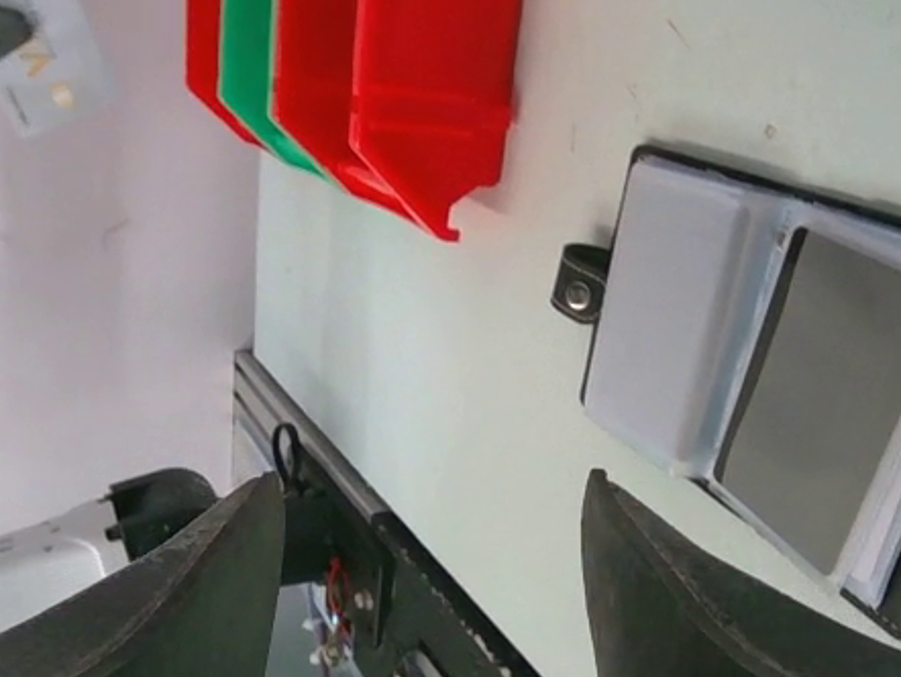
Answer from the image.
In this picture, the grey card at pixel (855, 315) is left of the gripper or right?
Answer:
right
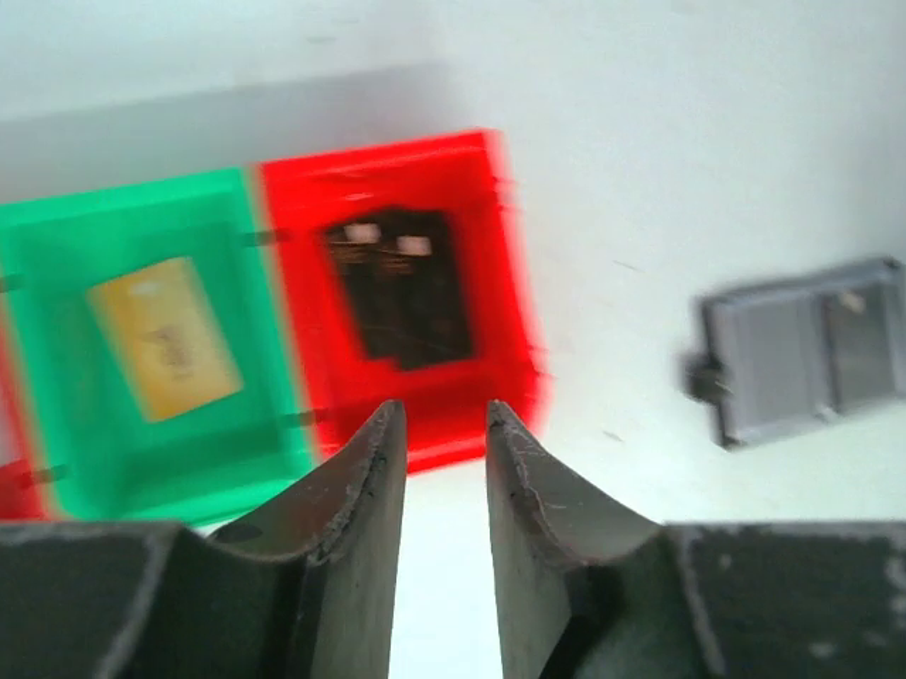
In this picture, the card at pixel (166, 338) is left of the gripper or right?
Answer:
left
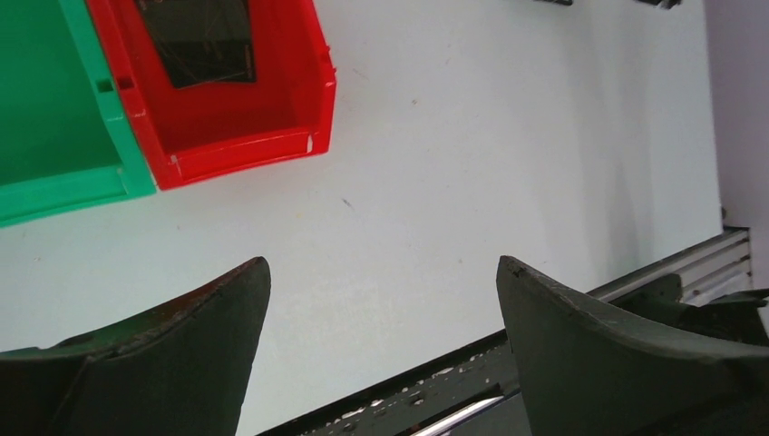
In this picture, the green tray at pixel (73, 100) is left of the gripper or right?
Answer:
left
